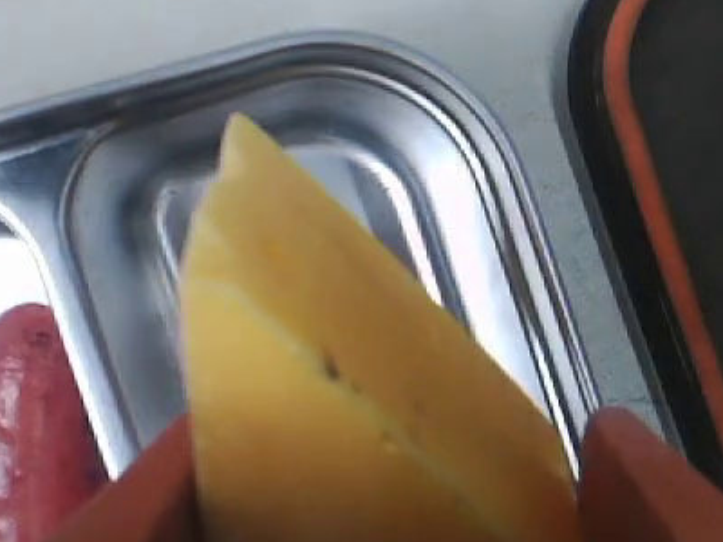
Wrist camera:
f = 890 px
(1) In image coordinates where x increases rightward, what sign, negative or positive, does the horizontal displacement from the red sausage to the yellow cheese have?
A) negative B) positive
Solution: B) positive
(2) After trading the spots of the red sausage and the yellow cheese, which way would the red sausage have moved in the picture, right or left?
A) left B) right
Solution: B) right
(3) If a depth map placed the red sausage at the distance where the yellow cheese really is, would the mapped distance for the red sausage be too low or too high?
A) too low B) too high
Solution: A) too low
